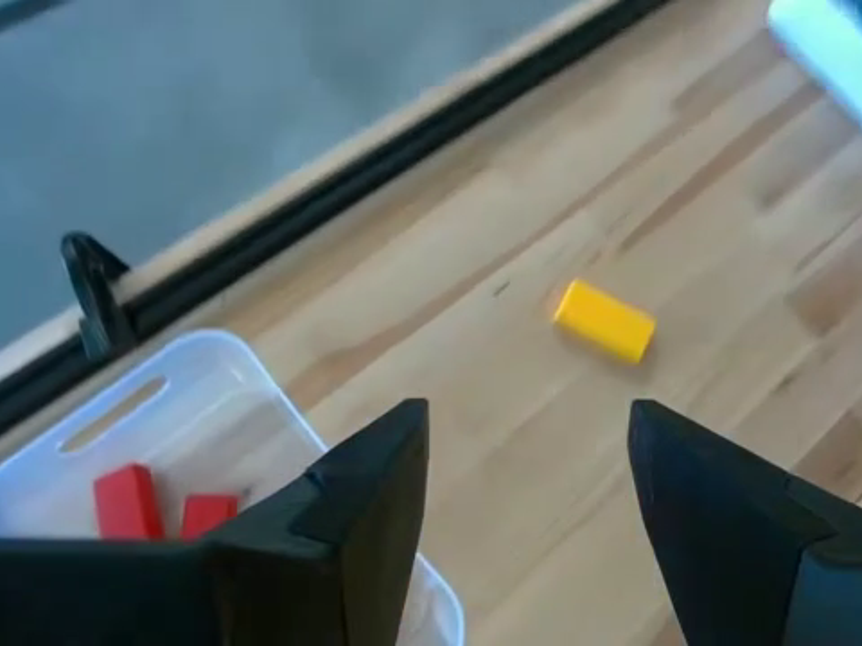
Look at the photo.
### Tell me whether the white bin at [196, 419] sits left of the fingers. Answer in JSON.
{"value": true}

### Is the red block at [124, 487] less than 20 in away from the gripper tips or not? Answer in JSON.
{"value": true}

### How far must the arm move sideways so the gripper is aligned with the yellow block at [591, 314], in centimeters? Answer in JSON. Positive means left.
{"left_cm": -5.8}

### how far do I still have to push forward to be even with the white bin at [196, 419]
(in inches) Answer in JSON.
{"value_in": 8.2}

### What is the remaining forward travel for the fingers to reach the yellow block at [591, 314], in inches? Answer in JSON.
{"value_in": 10.4}

